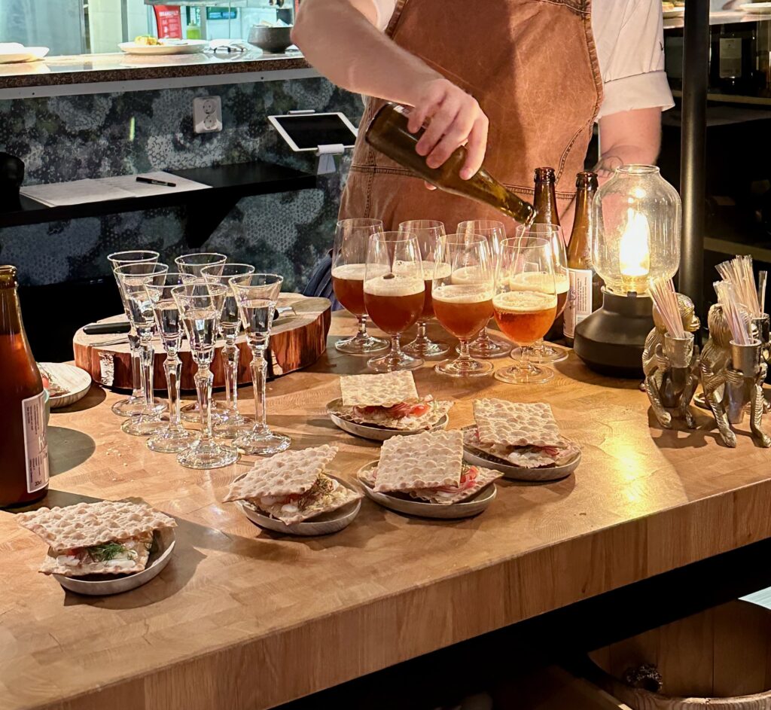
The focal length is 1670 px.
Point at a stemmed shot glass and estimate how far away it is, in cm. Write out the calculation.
Location: (202, 351)
Edge pixels: (199, 281), (208, 468)
Size in pixels = sqrt((208 - 199)^2 + (468 - 281)^2) = 187 px
Real size: about 18.0 cm
Depth = focal length * real size / size in pixels = 1670 * 18.0 / 187 = 160.7 cm
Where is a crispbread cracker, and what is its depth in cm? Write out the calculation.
Location: (93, 523)
Edge pixels: (19, 523), (173, 519)
Size in pixels = sqrt((173 - 19)^2 + (523 - 519)^2) = 154 px
Real size: about 13.2 cm
Depth = focal length * real size / size in pixels = 1670 * 13.2 / 154 = 143.1 cm
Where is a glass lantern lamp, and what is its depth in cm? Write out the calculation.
Location: (629, 265)
Edge pixels: (609, 373), (647, 165)
Size in pixels = sqrt((647 - 609)^2 + (373 - 165)^2) = 211 px
Real size: about 23.5 cm
Depth = focal length * real size / size in pixels = 1670 * 23.5 / 211 = 186.0 cm
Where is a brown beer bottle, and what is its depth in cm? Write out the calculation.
Location: (582, 259)
Edge pixels: (571, 344), (585, 172)
Size in pixels = sqrt((585 - 571)^2 + (344 - 172)^2) = 173 px
Real size: about 20.8 cm
Depth = focal length * real size / size in pixels = 1670 * 20.8 / 173 = 200.8 cm
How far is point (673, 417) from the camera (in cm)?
171.6
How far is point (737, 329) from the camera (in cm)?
166.6
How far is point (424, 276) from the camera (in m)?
1.93
